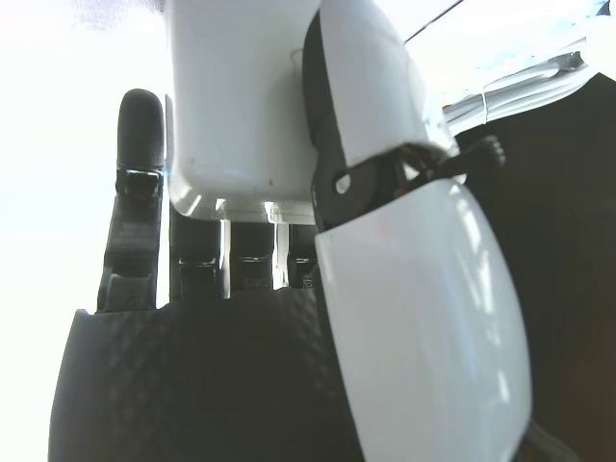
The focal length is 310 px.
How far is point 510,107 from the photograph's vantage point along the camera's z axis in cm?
27.7
